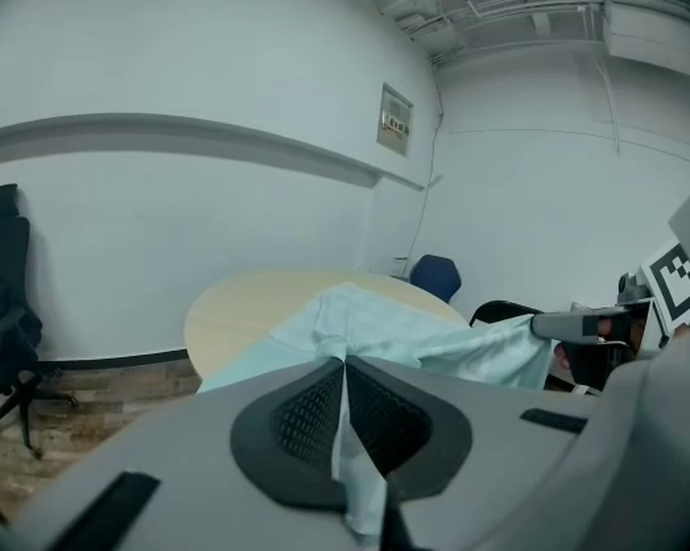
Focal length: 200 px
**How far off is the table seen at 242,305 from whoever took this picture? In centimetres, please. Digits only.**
59

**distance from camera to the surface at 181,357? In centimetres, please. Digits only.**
103

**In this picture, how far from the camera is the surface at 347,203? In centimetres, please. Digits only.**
152

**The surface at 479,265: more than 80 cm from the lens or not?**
Yes

